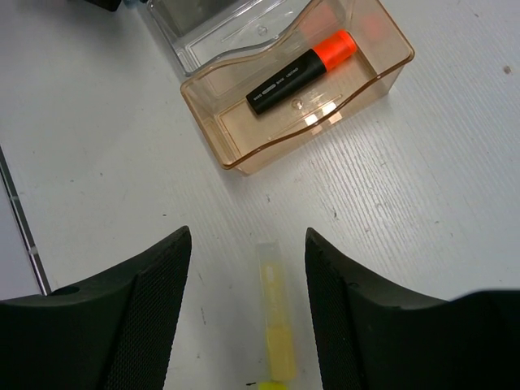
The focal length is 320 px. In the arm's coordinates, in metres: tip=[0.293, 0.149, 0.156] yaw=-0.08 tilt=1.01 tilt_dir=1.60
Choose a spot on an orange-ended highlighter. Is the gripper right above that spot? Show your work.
Orange-ended highlighter: pixel (329, 53)
Where the gripper would land: (279, 235)
Error right in the picture ≈ 0.046 m
Error up in the picture ≈ 0.159 m
Picture right, in the arm's axes = (cos(yaw), sin(yaw)) = (cos(-0.08), sin(-0.08)) = (0.997, -0.080)
Picture up, in the arm's axes = (-sin(yaw), cos(yaw)) = (0.080, 0.997)
Move = error right × picture right + error up × picture up = 0.046 × (0.997, -0.080) + 0.159 × (0.080, 0.997) = (0.059, 0.155) m
Goal = tip + move = (0.293, 0.149) + (0.059, 0.155) = (0.352, 0.304) m
Distance to move = √(0.059² + 0.155²) = 0.166 m
Lined up (within 0.02 m)? 0.166 ≥ 0.02, so no
